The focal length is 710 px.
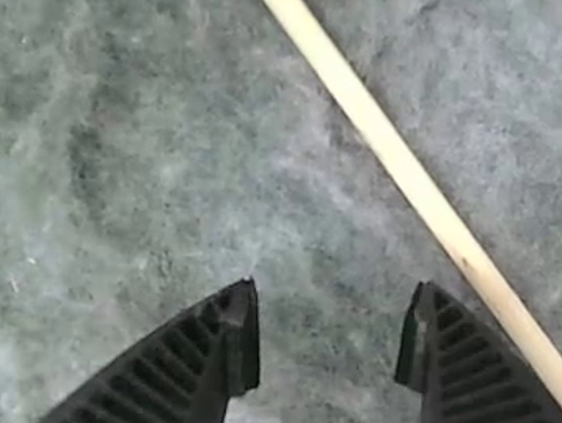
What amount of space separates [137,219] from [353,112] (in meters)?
0.046

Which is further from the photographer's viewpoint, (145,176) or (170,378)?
(145,176)

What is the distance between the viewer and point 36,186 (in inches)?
5.23

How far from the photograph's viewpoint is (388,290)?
137 millimetres

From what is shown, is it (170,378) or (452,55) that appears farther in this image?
(452,55)

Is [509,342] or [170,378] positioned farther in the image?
[509,342]

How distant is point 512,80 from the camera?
5.30 inches

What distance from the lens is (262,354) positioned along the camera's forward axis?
137mm

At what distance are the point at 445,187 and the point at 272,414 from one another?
2.17 inches

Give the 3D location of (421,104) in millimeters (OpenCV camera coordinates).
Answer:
(27, -21, 134)

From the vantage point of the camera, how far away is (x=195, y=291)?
0.135 metres

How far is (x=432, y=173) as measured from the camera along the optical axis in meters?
0.135

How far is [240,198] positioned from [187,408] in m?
0.046

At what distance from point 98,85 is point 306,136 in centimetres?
4.0

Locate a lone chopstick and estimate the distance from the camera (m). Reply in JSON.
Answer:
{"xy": [343, 99], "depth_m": 0.133}

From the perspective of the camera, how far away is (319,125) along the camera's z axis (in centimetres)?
13.4

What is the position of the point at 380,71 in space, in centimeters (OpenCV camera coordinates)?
(1.9, -2.7, 13.4)

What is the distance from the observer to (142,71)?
132 mm
